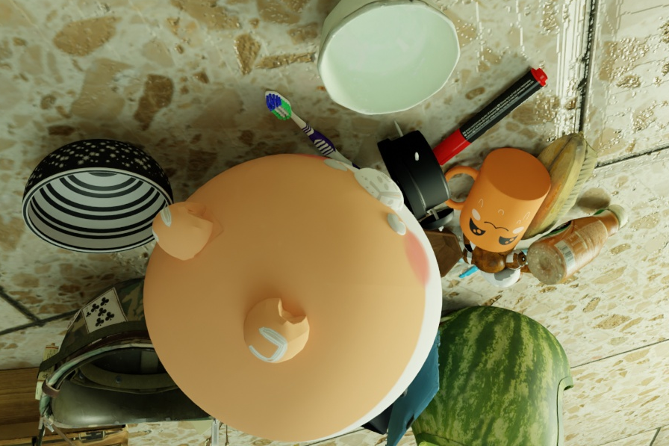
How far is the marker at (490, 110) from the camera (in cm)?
70.8
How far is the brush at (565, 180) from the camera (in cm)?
80.2
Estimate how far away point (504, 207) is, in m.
0.743
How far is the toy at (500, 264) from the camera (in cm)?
88.4
